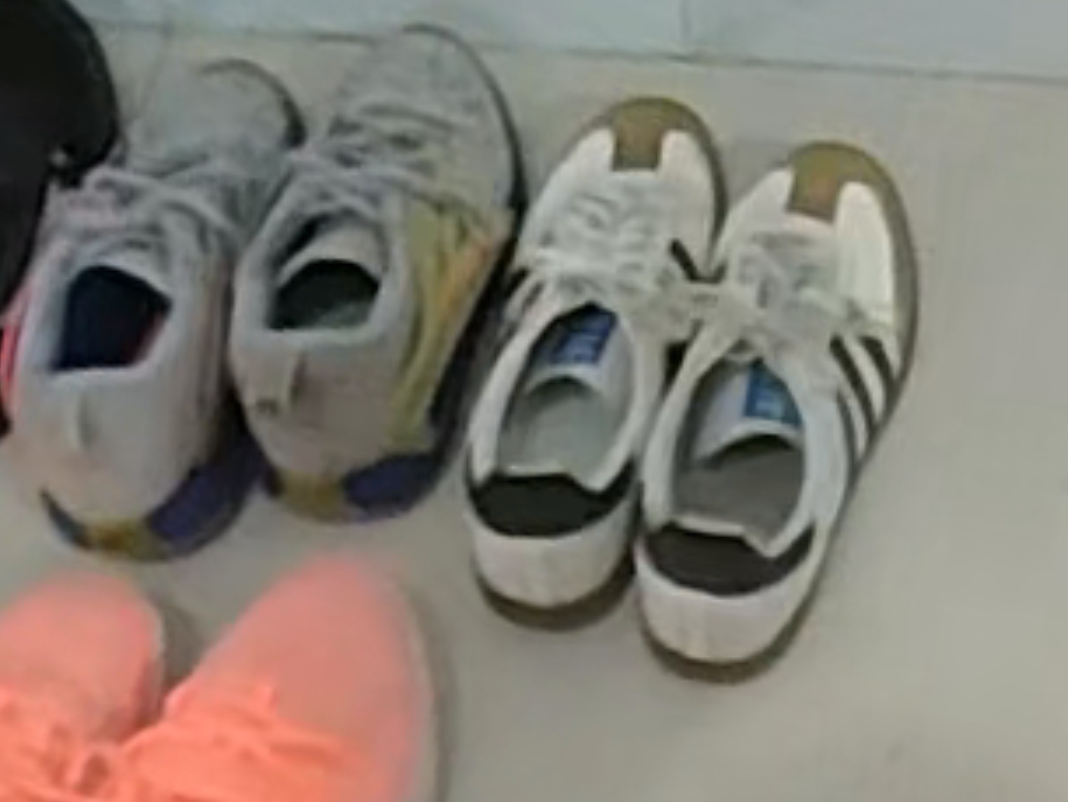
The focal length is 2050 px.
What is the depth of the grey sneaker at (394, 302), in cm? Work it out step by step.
Edge pixels: (445, 29), (297, 512)
True size across the view ≈ 25.5 cm
Size in pixels = √((445 − 297)² + (512 − 29)²) = 505 px
Distance from the camera = focal length × true size / size in pixels = 2050 × 25.5 / 505 = 103.5 cm
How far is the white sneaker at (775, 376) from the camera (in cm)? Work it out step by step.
Edge pixels: (864, 150), (683, 672)
True size across the view ≈ 27.1 cm
Size in pixels = √((864 − 683)² + (672 − 150)²) = 552 px
Distance from the camera = focal length × true size / size in pixels = 2050 × 27.1 / 552 = 100.6 cm
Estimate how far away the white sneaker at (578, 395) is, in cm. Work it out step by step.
Edge pixels: (655, 99), (514, 621)
True size across the view ≈ 26.9 cm
Size in pixels = √((655 − 514)² + (621 − 99)²) = 541 px
Distance from the camera = focal length × true size / size in pixels = 2050 × 26.9 / 541 = 101.9 cm
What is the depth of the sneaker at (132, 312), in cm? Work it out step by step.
Edge pixels: (179, 67), (113, 554)
True size across the view ≈ 24.7 cm
Size in pixels = √((179 − 113)² + (554 − 67)²) = 491 px
Distance from the camera = focal length × true size / size in pixels = 2050 × 24.7 / 491 = 103.1 cm
